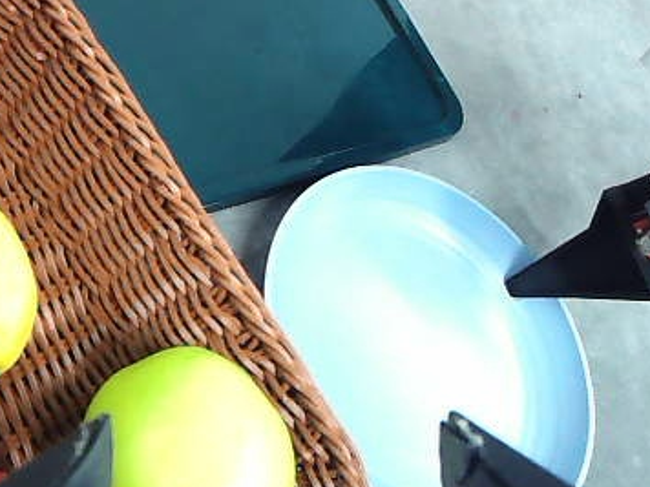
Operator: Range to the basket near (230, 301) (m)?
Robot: about 0.311 m
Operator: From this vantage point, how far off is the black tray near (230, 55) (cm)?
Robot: about 44.9 cm
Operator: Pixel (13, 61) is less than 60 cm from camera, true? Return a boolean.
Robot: true
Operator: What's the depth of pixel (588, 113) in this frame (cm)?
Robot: about 63.7 cm
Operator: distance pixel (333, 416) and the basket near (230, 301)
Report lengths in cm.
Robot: about 5.8 cm
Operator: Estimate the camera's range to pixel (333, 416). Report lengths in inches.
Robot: about 12.1 in
